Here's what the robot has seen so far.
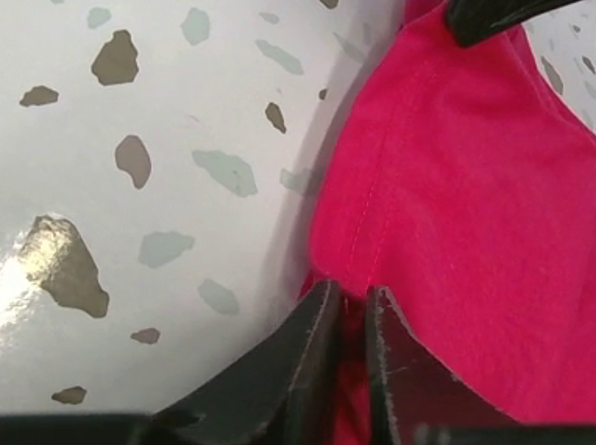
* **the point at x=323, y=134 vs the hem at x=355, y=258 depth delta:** 2.9 centimeters.
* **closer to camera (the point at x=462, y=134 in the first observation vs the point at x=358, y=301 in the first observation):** The point at x=358, y=301 in the first observation.
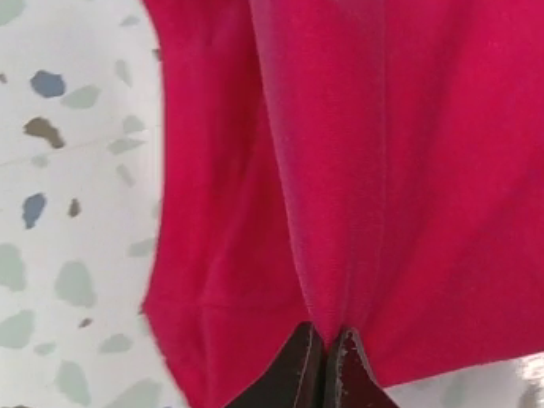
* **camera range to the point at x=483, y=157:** 26.0 centimeters.
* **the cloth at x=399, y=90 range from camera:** 26.0 centimeters.
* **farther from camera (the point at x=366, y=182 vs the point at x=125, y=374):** The point at x=125, y=374.
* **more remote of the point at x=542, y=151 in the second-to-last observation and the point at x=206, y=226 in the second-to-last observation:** The point at x=542, y=151 in the second-to-last observation.
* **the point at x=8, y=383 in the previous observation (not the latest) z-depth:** 12.7 centimeters.
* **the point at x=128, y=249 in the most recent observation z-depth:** 28.1 centimeters.
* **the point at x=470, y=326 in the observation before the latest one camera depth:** 18.0 centimeters.
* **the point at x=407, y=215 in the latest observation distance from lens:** 25.2 centimeters.
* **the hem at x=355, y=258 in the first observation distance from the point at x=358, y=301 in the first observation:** 1.2 centimeters.
